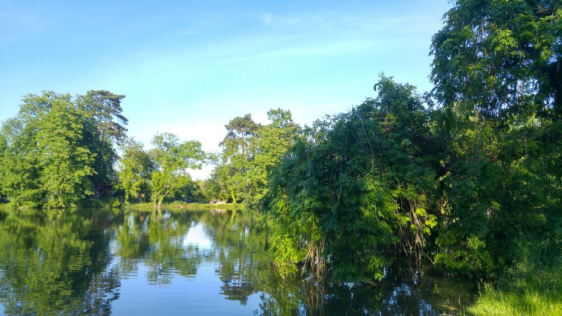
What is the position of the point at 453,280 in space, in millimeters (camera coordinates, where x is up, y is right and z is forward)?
(-3944, 5546, 12242)

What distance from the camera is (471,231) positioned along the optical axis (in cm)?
1108

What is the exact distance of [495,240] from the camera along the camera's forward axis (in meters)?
11.4

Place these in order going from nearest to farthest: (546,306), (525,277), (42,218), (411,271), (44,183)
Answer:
(546,306) < (525,277) < (411,271) < (42,218) < (44,183)

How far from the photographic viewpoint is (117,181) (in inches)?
2315

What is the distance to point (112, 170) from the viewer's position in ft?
194

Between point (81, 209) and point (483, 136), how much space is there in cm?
4737

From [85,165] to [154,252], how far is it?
129 feet

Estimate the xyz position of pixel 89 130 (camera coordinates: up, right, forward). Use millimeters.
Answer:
(3856, -26798, 53250)

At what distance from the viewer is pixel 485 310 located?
7680 mm

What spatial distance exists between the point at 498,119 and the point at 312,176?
640 centimetres

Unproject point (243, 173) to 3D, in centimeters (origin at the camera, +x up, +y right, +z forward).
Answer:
(-210, -518, 5272)

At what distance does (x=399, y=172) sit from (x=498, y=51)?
4391 millimetres

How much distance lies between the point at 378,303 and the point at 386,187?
3435 millimetres

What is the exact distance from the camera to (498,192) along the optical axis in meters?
11.1

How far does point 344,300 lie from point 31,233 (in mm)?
18549

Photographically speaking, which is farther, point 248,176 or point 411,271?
point 248,176

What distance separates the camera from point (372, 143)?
1209cm

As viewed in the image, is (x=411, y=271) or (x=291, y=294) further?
(x=411, y=271)

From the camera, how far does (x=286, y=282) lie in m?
11.8

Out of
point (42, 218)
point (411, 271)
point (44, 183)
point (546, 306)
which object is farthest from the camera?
point (44, 183)

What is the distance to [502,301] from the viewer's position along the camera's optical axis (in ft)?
24.8

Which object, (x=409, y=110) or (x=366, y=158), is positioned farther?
(x=409, y=110)
